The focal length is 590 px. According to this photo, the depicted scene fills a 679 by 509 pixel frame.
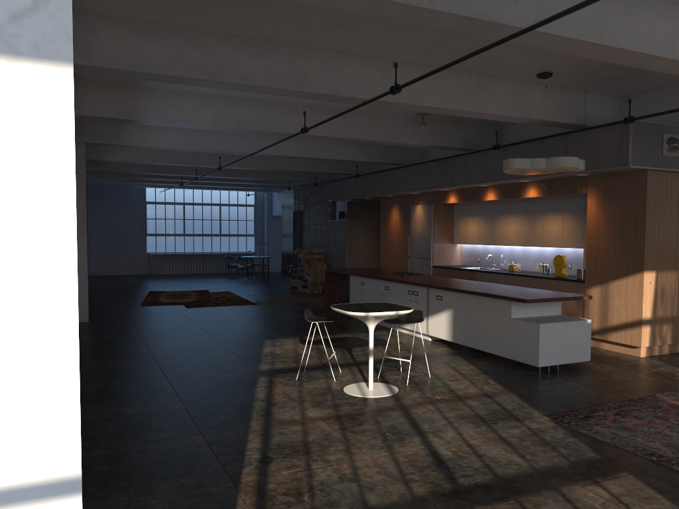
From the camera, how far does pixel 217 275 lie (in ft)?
78.7

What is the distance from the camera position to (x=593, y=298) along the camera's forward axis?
923 centimetres

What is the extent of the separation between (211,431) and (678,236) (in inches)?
283

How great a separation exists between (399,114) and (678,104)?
4562mm

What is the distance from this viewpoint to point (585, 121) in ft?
29.7

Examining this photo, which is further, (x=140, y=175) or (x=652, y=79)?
(x=140, y=175)

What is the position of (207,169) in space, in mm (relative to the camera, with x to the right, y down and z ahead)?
(-4781, -2958, 17838)

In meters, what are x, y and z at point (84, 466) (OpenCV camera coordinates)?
(-2.12, 1.51, 4.45)

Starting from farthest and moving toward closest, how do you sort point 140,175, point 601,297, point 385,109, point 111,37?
point 140,175, point 385,109, point 601,297, point 111,37

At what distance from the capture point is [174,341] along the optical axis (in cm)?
950

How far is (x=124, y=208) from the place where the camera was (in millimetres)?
23687

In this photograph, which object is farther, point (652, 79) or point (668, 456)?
point (652, 79)

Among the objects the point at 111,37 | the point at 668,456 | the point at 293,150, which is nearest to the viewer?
the point at 668,456

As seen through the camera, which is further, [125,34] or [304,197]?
[304,197]

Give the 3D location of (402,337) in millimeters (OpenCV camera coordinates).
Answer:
(659, 1197, 10080)

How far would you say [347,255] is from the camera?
1646 cm

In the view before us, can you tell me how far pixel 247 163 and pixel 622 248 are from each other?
1002 cm

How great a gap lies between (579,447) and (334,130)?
23.3ft

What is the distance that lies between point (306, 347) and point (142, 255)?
56.4ft

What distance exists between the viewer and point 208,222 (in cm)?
2532

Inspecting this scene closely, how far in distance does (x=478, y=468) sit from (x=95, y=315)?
10329 mm

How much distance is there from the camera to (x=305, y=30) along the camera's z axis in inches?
251

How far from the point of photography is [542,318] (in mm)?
7832
